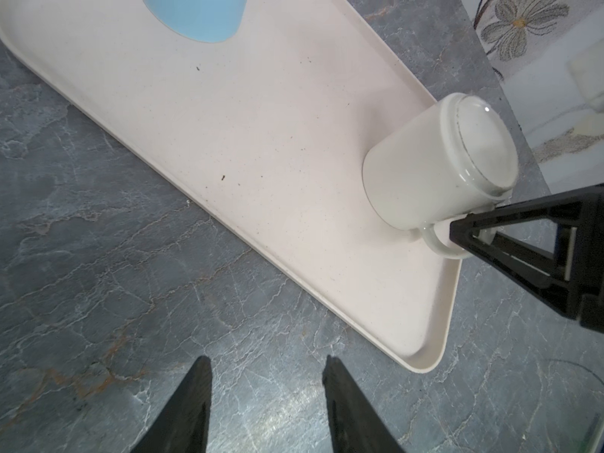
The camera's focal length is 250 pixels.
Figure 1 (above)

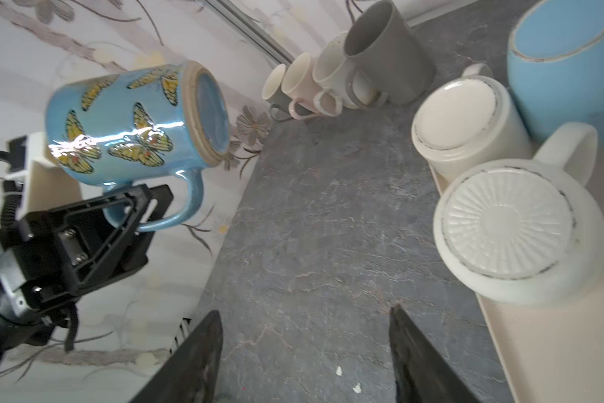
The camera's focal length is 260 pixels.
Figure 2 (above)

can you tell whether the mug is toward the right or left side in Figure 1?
right
